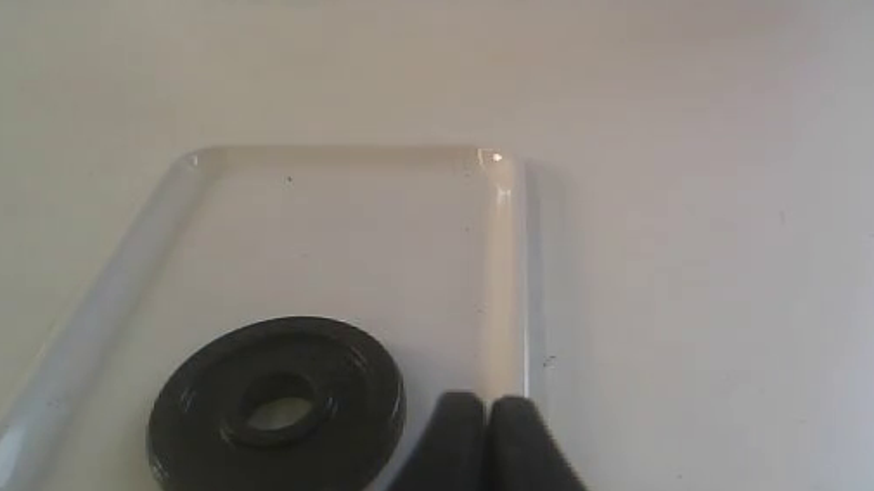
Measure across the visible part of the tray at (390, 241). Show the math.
True size ~ 20.5 cm
Opposite edges: (40, 357), (526, 357)
Apparent size = 526 - 40 = 486 px
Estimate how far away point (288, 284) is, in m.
0.402
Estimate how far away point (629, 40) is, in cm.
60.9
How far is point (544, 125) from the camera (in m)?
0.516
